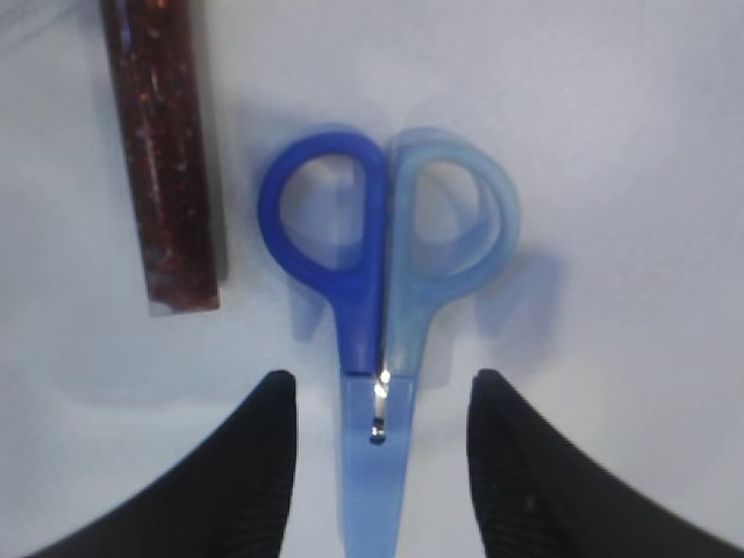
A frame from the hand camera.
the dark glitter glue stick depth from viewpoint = 104 millimetres
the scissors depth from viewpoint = 126 millimetres
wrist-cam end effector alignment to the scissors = left: 0 millimetres, up: 12 millimetres
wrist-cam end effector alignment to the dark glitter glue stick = left: 40 millimetres, up: 54 millimetres
